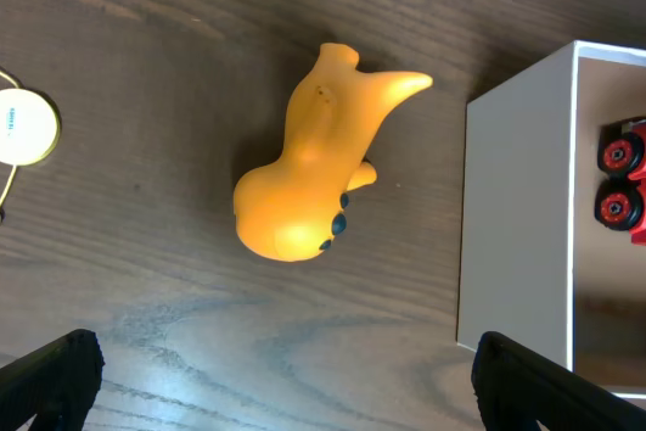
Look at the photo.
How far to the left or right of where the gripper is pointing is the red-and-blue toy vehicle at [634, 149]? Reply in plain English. The side offset from the fingertips to the red-and-blue toy vehicle at [634, 149] works out to 26.2 centimetres right.
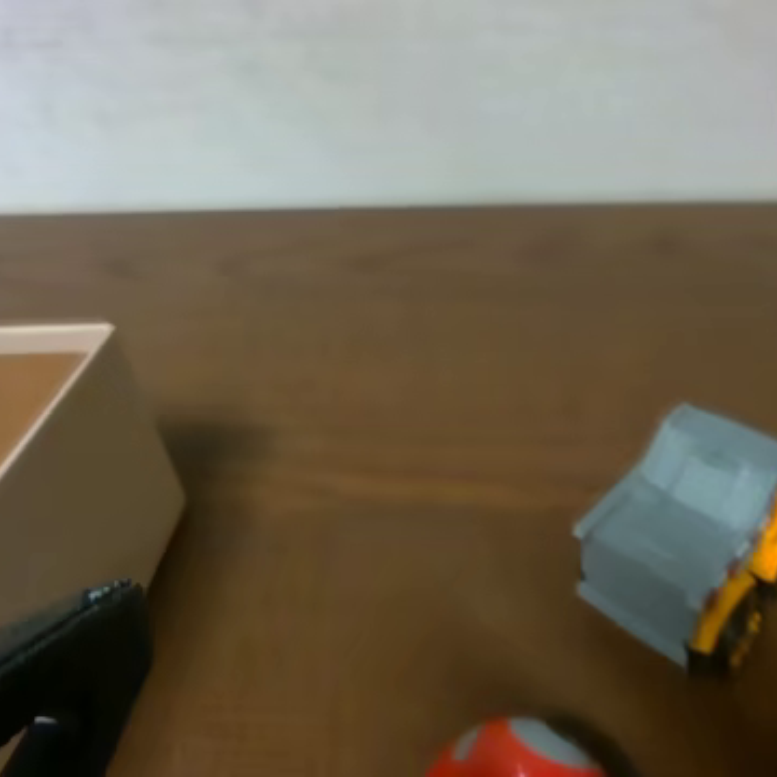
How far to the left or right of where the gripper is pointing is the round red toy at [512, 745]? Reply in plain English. The side offset from the fingertips to the round red toy at [512, 745] works out to 1.1 centimetres right.
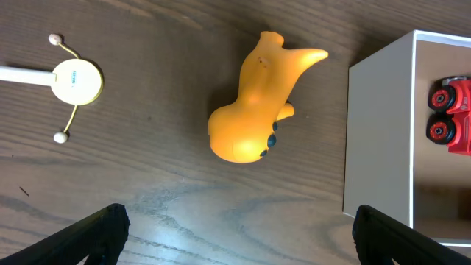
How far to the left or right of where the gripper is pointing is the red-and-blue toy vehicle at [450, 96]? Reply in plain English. The side offset from the fingertips to the red-and-blue toy vehicle at [450, 96] works out to 26.2 centimetres right.
